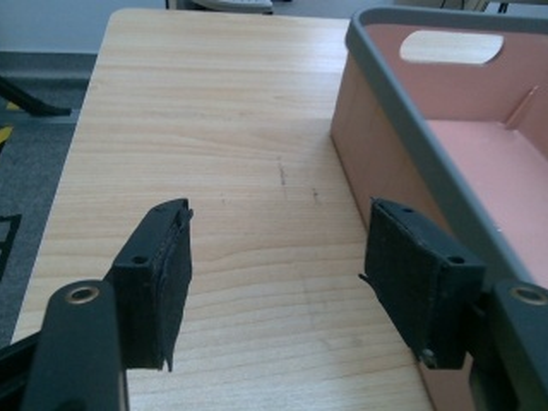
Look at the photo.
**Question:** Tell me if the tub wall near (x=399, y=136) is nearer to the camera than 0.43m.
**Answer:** yes

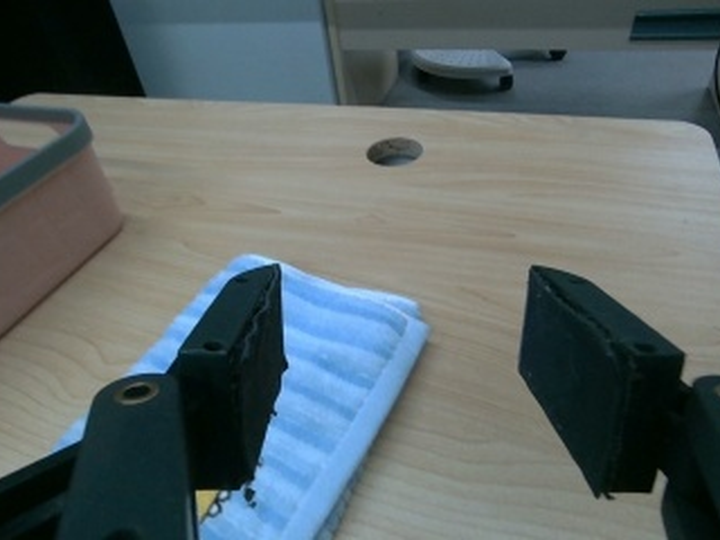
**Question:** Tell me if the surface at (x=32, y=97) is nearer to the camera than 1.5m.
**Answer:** yes

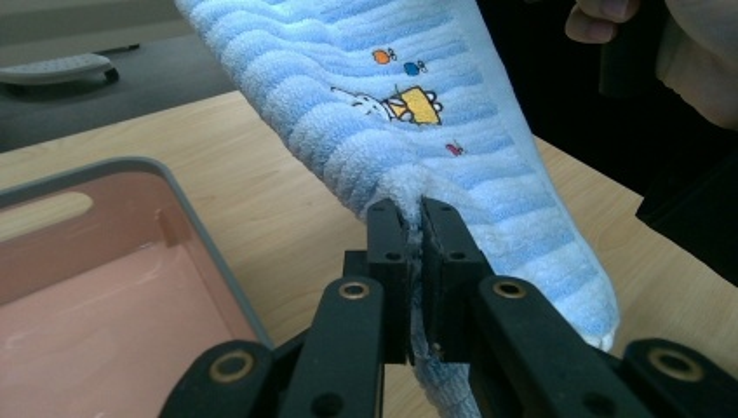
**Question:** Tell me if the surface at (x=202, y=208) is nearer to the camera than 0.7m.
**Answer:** yes

